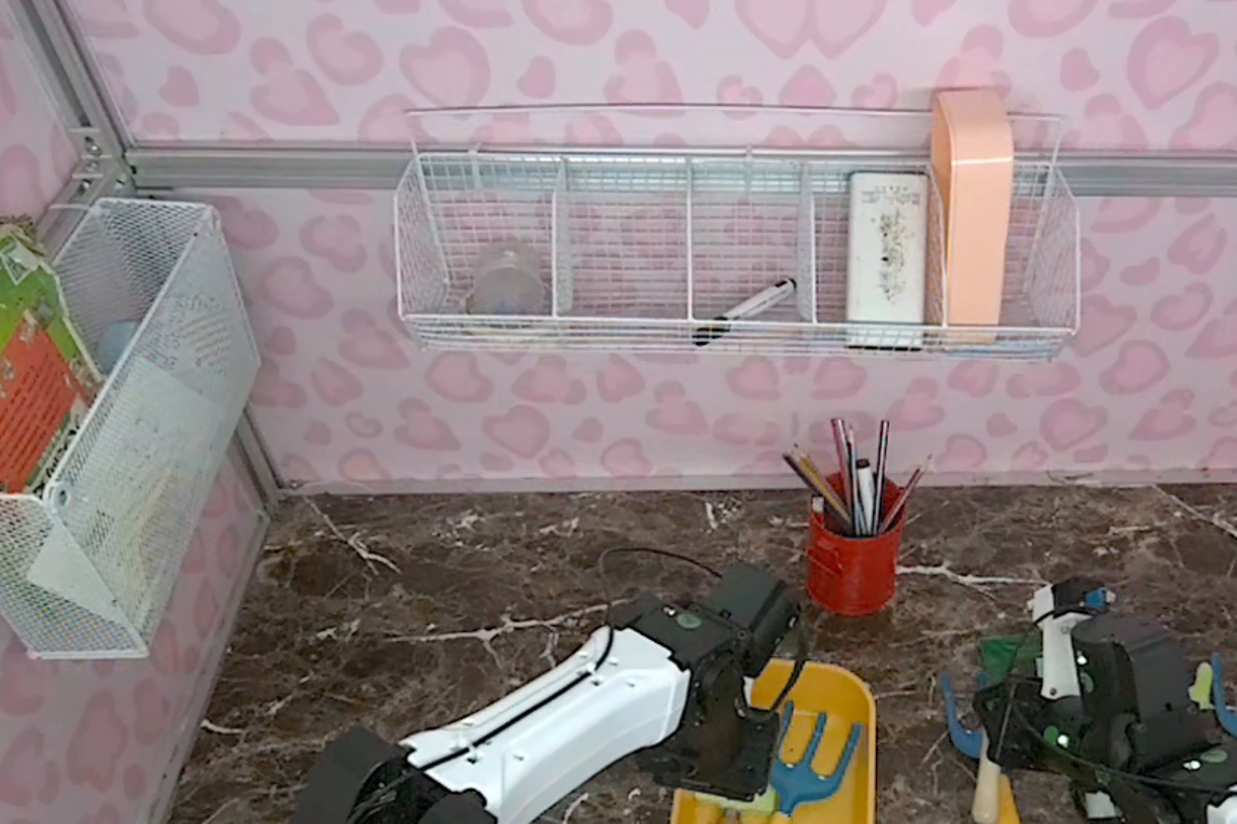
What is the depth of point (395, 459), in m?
1.25
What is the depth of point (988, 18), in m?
0.90
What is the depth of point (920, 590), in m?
1.14
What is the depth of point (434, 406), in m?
1.20
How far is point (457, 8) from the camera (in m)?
0.89
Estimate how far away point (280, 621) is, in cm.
112.6
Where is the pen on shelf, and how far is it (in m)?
(782, 291), 1.007 m
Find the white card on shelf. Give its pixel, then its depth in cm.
(889, 214), 93.7 cm
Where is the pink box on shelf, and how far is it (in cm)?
(970, 124), 83.6 cm
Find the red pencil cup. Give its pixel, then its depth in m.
(851, 552), 1.071 m
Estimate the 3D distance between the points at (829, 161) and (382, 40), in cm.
38.4
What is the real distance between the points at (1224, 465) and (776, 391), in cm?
52.8
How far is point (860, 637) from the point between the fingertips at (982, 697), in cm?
20.9
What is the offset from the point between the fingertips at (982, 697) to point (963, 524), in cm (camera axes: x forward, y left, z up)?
28.8, -4.3, 15.7
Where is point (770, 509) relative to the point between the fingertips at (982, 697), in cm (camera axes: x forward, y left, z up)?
30.1, 16.7, 17.4
